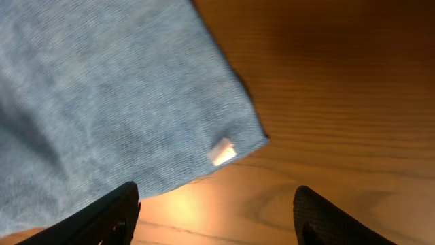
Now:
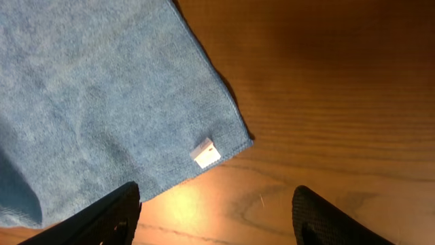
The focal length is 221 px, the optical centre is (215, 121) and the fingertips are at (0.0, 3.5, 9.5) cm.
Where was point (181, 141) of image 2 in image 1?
[195, 140]
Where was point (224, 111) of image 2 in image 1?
[240, 109]
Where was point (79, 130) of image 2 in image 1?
[89, 129]
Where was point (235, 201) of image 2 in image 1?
[249, 200]
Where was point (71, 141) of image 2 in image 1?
[81, 141]
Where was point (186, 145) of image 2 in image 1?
[200, 144]
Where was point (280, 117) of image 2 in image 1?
[292, 115]
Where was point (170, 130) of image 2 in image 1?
[184, 128]
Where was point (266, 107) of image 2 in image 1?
[275, 106]
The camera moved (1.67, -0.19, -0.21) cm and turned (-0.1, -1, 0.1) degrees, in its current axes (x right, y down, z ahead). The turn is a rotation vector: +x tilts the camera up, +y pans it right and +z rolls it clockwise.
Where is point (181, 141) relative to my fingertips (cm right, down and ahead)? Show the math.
In image 1: (195, 140)
Lens distortion: small
Without the rotation = (195, 140) rotated by (0.1, 1, -0.1) degrees = (199, 140)
Parallax in x = 199 - 181 = 18 px
Pixels from centre = 199 - 215 = -16 px
Depth = (focal length · move right - pixels from centre · move ahead) / parallax = (221 · 1.67 - (-16) · (-0.21)) / 18 = (369.07 - 3.36) / 18 = 365.71 / 18 = 20.3 cm
Right of the camera = (x - centre x) · depth / focal length = (181 - 215) · 20.3 / 221 = -3.1 cm
Down from the camera = (y - centre y) · depth / focal length = (141 - 121) · 20.3 / 221 = 1.8 cm
Offset = (right, down, depth) - fingertips = (-3.1, 1.8, 20.3) - (0.0, 3.5, 9.5) = (-3.1, -1.7, 10.8) cm
Between the fingers? no
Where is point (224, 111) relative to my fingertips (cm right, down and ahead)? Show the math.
In image 1: (240, 109)
Lens distortion: small
Without the rotation = (240, 109) rotated by (0.1, 1, -0.1) degrees = (244, 109)
Parallax in x = 244 - 224 = 20 px
Pixels from centre = 244 - 215 = 29 px
Depth = (focal length · move right - pixels from centre · move ahead) / parallax = (221 · 1.67 - 29 · (-0.21)) / 20 = (369.07 - (-6.09)) / 20 = 375.16 / 20 = 18.8 cm
Right of the camera = (x - centre x) · depth / focal length = (224 - 215) · 18.8 / 221 = 0.8 cm
Down from the camera = (y - centre y) · depth / focal length = (111 - 121) · 18.8 / 221 = -0.9 cm
Offset = (right, down, depth) - fingertips = (0.8, -0.9, 18.8) - (0.0, 3.5, 9.5) = (0.8, -4.4, 9.3) cm
Between the fingers? no
